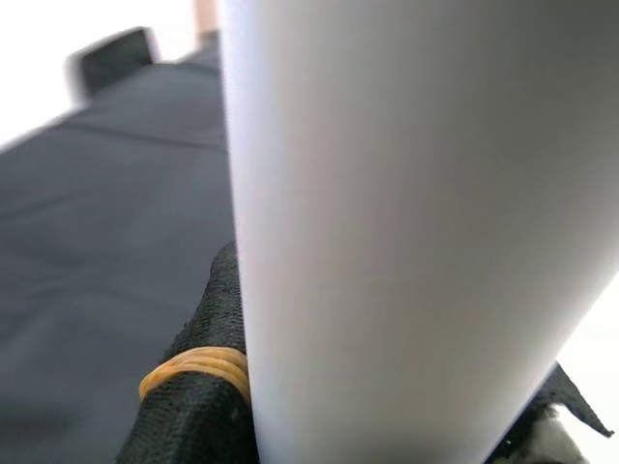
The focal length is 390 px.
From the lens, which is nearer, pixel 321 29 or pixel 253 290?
pixel 321 29

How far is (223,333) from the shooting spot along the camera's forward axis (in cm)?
6.5

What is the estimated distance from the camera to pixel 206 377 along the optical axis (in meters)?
0.064

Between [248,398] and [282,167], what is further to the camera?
[248,398]

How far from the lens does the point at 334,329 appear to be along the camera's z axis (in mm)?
52

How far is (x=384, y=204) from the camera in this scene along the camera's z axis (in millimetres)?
42

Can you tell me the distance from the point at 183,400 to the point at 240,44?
0.054 m

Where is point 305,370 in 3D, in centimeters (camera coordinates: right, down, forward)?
(-0.1, 2.2, 5.8)

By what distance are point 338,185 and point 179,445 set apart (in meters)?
0.049

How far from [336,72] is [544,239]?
0.028 m

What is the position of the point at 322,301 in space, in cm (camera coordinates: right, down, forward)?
(0.1, 1.0, 5.1)

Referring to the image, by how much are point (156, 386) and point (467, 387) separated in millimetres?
48

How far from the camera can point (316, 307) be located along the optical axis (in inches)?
2.03

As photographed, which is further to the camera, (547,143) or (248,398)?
(248,398)

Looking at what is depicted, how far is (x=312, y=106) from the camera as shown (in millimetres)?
40

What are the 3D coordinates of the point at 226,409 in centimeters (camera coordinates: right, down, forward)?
(-1.4, 3.0, 6.4)

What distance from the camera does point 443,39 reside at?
0.034 meters

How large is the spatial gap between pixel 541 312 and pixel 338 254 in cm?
2.6

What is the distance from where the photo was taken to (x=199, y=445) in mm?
62

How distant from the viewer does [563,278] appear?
0.046m
